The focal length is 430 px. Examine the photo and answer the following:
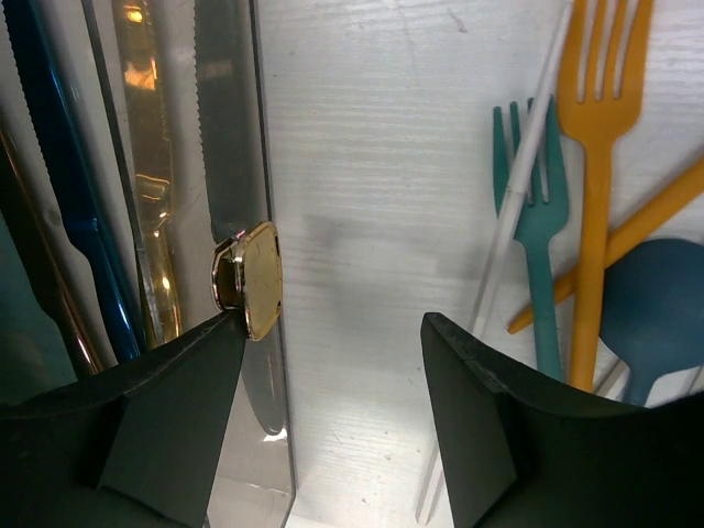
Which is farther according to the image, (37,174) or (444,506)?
(444,506)

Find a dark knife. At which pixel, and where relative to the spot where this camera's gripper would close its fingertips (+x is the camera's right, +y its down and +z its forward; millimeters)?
(226, 110), offset (-39, -76, 9)

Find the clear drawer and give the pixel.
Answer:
(260, 132)

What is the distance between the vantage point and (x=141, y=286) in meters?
0.21

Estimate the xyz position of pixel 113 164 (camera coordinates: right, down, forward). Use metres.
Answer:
(-0.100, -0.046, 0.183)

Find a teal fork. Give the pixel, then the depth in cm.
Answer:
[536,220], 14.3 cm

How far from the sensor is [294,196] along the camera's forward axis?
16.8cm

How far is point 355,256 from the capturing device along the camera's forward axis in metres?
0.17

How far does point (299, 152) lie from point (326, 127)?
0.01m

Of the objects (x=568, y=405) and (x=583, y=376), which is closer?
(x=568, y=405)

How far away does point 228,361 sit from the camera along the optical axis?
0.438ft

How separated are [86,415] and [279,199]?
11.9cm

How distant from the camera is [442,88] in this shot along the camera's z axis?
13.6 centimetres

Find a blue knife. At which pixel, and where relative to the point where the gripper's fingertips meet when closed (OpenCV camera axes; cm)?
(79, 198), offset (-11.7, -5.0, 4.6)

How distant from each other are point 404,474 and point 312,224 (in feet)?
0.45

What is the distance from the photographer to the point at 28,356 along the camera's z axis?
0.26 metres

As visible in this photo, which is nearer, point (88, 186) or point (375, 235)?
point (375, 235)

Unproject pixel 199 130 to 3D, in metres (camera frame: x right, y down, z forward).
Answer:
(-0.057, -0.054, 0.165)

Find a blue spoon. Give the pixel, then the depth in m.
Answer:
(660,308), 0.138 m

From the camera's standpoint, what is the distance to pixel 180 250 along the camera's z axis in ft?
0.63

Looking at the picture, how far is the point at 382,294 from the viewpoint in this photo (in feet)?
0.58

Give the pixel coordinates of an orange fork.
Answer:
[600,165]

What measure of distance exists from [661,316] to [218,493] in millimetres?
262
